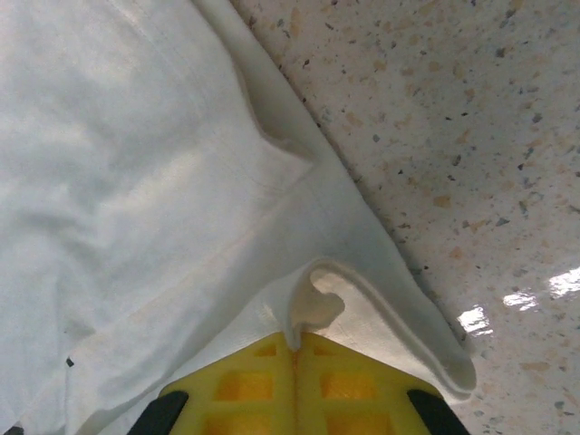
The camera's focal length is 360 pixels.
### Given 7.9 inches, is pixel (x=486, y=386) nearer the camera than that?
Yes

### Next, the distance between pixel (x=486, y=386) and pixel (x=471, y=210). Reply in plain English.
I'd say 2.4 inches.

### In this picture, how far from the camera is pixel (x=62, y=323)? Reply in plain English.
Looks like 8.1 inches.

### Which has the larger distance to the camera, pixel (x=558, y=366) or pixel (x=130, y=332)? Reply in plain English.
Probably pixel (x=130, y=332).

### What distance is pixel (x=382, y=265) from the camera at? Reply in plain English.
It's roughly 4.6 inches from the lens.

